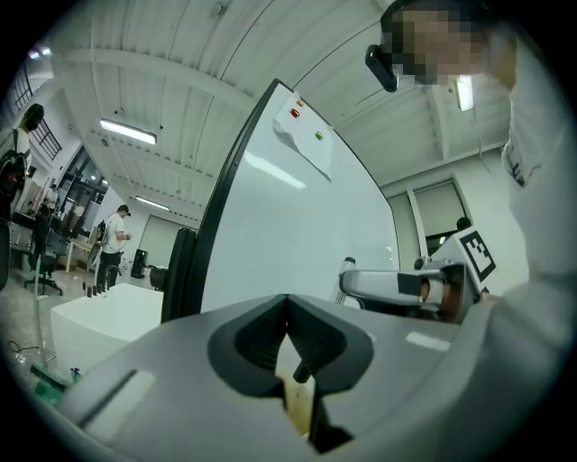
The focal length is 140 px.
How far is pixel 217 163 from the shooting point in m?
2.129

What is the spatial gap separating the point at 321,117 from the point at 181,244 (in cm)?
59.3

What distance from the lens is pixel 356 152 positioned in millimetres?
1658

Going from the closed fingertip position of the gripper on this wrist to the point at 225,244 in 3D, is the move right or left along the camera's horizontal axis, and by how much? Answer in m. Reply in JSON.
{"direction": "left", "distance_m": 0.082}

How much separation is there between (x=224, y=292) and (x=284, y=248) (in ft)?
0.340

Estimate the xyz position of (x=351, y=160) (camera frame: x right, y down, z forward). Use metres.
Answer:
(0.265, -0.297, 0.506)

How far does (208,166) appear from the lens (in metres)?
2.185

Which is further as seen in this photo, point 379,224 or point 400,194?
point 400,194

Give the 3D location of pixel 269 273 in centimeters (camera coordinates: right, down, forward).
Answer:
(-2.6, 6.0, 18.1)

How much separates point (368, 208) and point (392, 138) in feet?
5.644

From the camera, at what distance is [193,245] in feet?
0.410

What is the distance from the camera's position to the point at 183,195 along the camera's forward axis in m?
3.124

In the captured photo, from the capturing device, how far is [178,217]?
4645mm

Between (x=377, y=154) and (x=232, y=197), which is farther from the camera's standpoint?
(x=377, y=154)

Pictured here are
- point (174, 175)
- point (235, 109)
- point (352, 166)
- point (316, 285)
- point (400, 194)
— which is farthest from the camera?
point (174, 175)

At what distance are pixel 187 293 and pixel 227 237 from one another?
7.6cm

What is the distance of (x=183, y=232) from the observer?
118mm

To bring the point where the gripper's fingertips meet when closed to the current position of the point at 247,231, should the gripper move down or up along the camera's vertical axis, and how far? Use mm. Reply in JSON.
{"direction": "up", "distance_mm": 52}

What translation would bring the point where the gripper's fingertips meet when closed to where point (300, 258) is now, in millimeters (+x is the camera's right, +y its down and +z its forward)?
(13, -7, 113)

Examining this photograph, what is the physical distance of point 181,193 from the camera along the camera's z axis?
3.046 meters

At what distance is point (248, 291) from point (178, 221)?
624.2cm

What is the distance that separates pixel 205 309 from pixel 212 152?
2501 mm

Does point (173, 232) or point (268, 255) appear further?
point (173, 232)

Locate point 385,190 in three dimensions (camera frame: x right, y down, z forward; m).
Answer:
(1.643, -0.671, 1.968)

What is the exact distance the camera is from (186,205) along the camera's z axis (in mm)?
3622

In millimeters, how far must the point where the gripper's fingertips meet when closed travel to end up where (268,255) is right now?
86

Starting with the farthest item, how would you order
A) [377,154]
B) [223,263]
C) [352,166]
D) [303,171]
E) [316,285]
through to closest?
[377,154], [352,166], [303,171], [316,285], [223,263]
